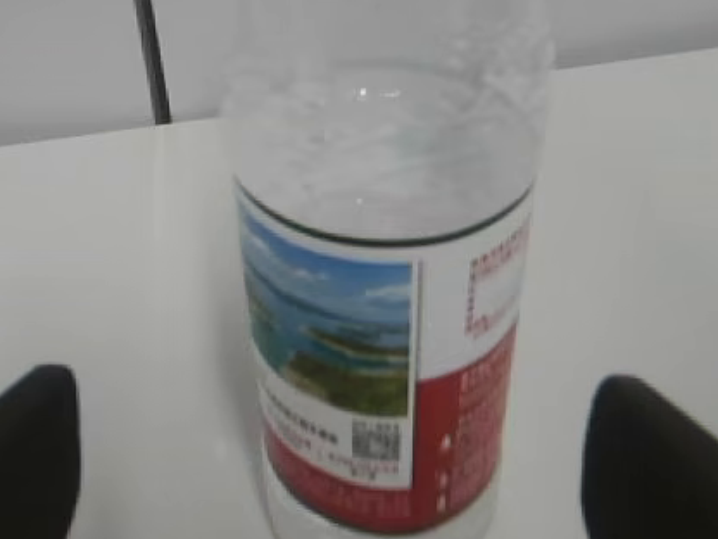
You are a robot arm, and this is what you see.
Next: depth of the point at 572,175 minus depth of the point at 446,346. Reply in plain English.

The point at 572,175 is farther from the camera than the point at 446,346 by 0.208 m.

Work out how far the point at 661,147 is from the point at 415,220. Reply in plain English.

The real-world distance between the point at 661,147 and the point at 415,220 is approximately 0.279 m.

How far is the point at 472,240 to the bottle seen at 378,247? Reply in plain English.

As the crow flies, the point at 472,240 to the bottle seen at 378,247 is 0.017 m.

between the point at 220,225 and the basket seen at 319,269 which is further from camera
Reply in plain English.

I can't see the basket here.

